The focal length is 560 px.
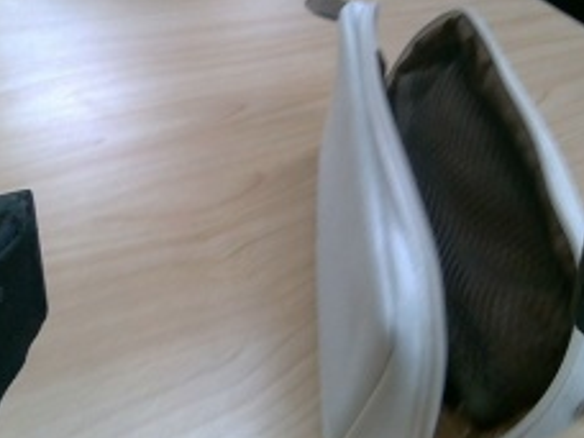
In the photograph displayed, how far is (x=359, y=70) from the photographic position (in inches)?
8.85

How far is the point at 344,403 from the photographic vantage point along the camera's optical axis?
19.2 centimetres

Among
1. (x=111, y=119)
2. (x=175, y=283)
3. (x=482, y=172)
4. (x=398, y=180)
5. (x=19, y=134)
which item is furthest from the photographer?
(x=111, y=119)

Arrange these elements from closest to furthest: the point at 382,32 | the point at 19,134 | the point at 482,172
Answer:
the point at 482,172 → the point at 19,134 → the point at 382,32

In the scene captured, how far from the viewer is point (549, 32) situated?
0.539 metres

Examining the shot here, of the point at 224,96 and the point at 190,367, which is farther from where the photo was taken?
the point at 224,96

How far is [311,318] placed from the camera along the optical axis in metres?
0.263

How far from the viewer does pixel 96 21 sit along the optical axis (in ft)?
1.303

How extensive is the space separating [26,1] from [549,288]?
39.8 centimetres

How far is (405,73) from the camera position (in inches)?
11.59

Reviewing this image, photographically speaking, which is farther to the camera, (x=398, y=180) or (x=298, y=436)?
(x=298, y=436)

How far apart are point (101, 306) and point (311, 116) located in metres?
0.194

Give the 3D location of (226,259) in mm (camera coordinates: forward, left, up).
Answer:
(275, 33, -20)

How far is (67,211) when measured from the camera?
273 mm

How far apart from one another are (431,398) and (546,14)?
20.56 inches

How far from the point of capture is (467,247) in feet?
0.705

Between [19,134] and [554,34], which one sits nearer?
[19,134]

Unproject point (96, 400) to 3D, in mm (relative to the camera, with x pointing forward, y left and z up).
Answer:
(215, 77, -71)

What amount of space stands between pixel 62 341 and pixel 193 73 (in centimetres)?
21.5

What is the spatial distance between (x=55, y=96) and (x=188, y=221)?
0.128 m

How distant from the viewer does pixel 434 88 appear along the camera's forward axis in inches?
10.57

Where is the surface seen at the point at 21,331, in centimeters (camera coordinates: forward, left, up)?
(8.0, 4.0, -1.7)

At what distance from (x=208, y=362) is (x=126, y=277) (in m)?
0.057
